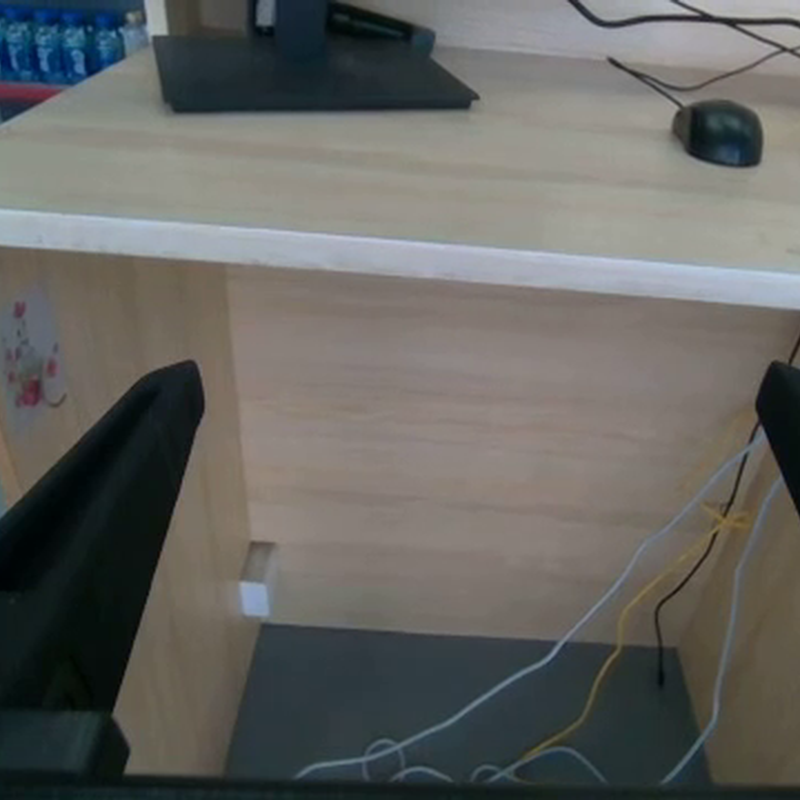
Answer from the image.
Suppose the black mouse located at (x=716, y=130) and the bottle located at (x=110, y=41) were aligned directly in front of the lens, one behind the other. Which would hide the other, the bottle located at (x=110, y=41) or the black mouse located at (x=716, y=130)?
the black mouse
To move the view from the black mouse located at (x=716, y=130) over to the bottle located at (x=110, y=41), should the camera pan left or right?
left
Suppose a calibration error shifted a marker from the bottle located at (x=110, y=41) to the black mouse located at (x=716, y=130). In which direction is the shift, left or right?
right
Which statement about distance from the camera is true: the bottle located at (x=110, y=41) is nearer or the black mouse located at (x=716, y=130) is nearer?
the black mouse is nearer
